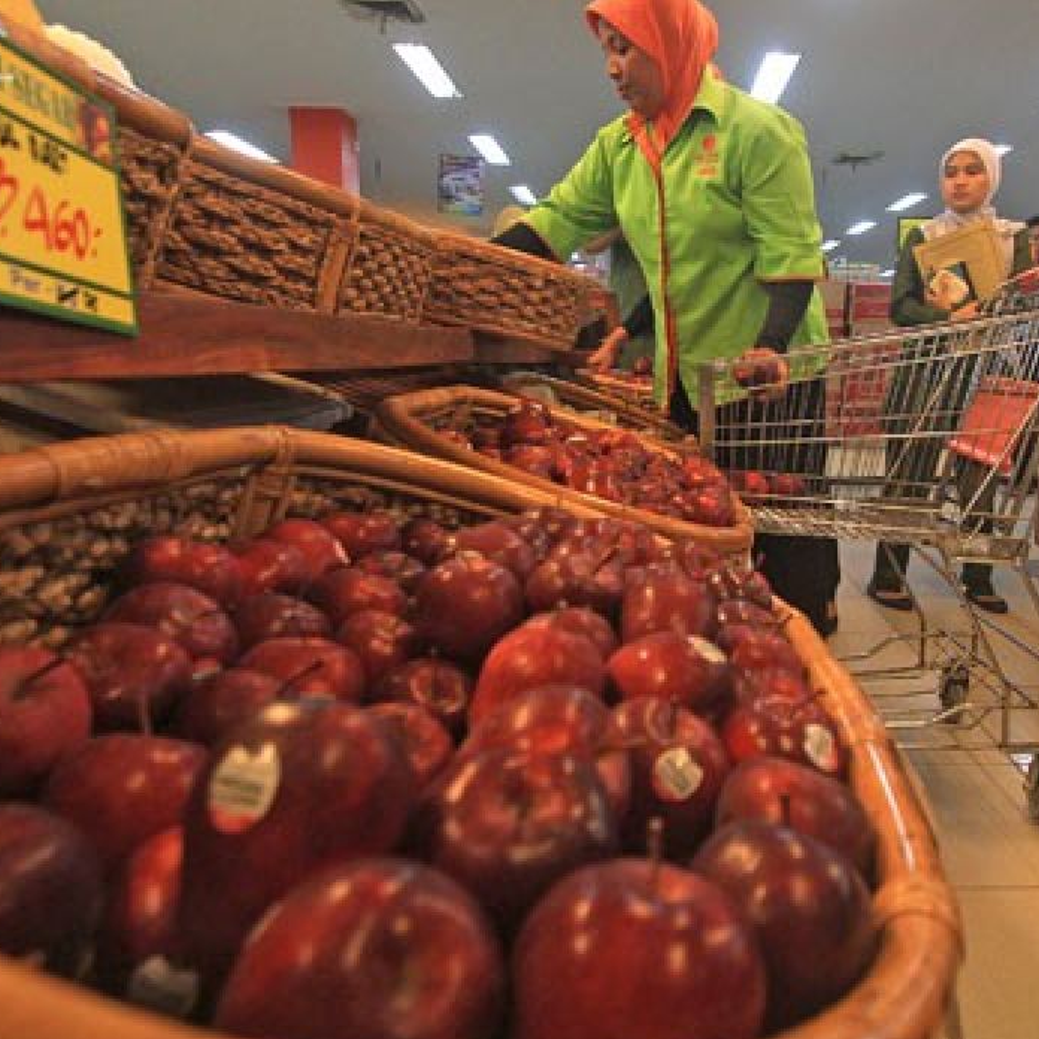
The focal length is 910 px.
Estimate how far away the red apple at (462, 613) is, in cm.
90.0
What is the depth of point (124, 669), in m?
0.707
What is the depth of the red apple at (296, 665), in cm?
77.9
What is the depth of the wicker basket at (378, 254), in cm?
153.5
